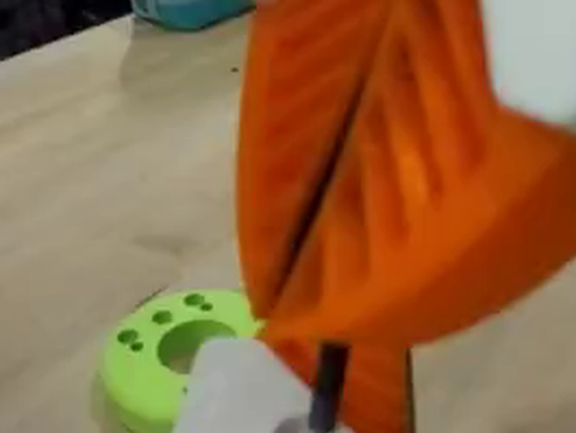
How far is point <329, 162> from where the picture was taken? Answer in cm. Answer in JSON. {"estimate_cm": 13.5}
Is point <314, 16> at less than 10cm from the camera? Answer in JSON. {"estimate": false}
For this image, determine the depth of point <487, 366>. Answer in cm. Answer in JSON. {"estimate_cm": 38.5}
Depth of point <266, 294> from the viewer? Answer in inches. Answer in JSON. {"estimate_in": 4.8}
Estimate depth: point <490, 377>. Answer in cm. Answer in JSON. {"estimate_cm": 37.9}
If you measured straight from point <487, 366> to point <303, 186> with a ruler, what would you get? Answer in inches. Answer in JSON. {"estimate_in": 10.8}
